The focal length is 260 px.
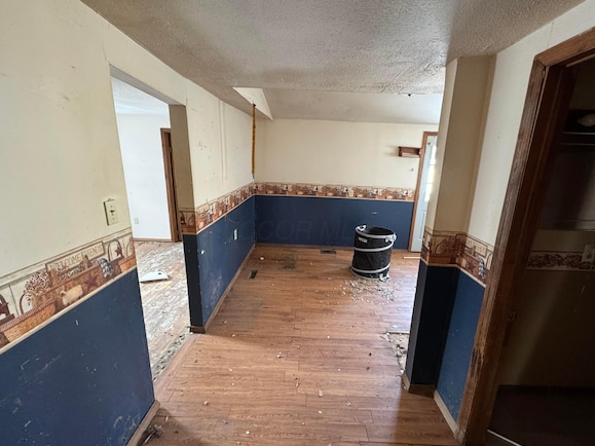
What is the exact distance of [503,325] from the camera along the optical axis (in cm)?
126

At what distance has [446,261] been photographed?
5.28 feet

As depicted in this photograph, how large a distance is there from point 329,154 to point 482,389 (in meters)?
3.70

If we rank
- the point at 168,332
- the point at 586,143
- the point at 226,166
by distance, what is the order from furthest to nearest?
the point at 226,166 > the point at 168,332 > the point at 586,143

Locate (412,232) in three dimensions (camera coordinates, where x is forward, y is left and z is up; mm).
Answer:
(4531, -2014, -177)

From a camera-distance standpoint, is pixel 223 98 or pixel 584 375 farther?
pixel 223 98

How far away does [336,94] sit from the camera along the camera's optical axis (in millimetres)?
3460

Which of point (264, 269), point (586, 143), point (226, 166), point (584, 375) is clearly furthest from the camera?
point (264, 269)

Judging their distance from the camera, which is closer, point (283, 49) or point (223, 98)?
point (283, 49)

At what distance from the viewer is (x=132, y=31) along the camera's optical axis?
1.26 m

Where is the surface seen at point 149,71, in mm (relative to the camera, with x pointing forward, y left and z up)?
(1502, 805, 827)

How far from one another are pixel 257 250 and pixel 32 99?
12.1 feet

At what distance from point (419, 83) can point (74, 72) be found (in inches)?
77.8

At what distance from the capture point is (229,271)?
10.3ft

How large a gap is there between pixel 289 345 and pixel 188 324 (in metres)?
1.01

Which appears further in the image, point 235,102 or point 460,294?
point 235,102

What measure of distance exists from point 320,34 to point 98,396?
6.19ft

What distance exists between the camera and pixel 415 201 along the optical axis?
442cm

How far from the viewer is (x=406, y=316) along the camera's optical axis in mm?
2712

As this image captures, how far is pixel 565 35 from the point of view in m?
0.97

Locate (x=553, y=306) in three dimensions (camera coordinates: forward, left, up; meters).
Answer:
(1.55, -1.57, -0.51)

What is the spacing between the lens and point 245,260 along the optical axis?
13.0ft

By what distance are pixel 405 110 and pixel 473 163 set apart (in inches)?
104
